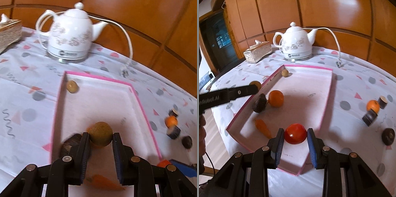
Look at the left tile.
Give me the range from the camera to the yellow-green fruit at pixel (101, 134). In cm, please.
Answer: Approx. 12 centimetres
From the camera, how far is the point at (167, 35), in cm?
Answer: Approx. 40 centimetres
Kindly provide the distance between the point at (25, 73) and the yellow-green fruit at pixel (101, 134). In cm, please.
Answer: Approx. 27 centimetres
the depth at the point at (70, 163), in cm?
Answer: Approx. 7 centimetres
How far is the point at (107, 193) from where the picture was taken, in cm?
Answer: Approx. 14 centimetres
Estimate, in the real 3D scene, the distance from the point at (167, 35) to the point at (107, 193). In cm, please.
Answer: Approx. 56 centimetres
